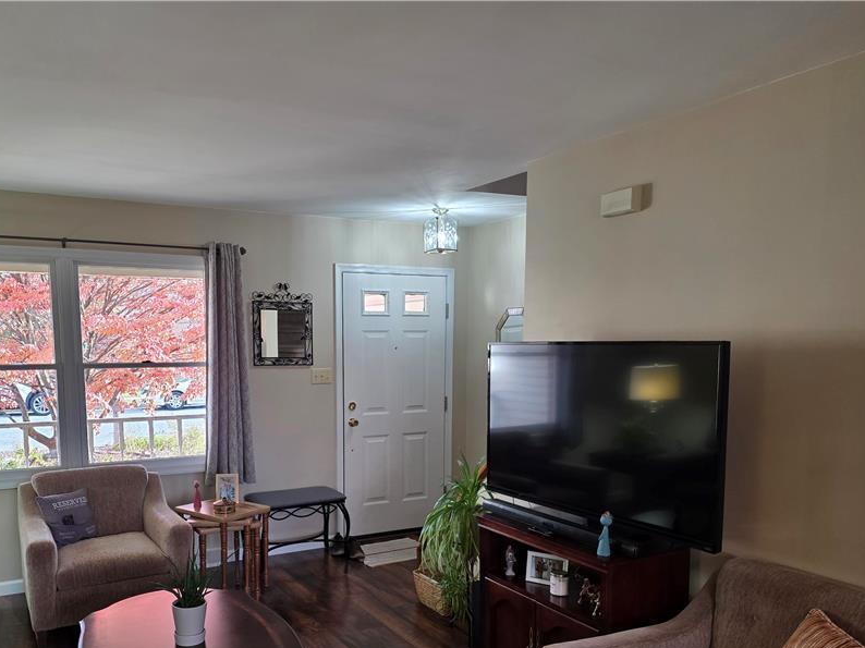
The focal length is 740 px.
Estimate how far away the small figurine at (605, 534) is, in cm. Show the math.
Opposite edges: (606, 511), (603, 558)
Actual size ~ 18.4 cm
Size in pixels = sqrt((606 - 603)**2 + (558 - 511)**2) = 47 px
Depth = focal length * actual size / size in pixels = 740 * 18.4 / 47 = 289.7 cm
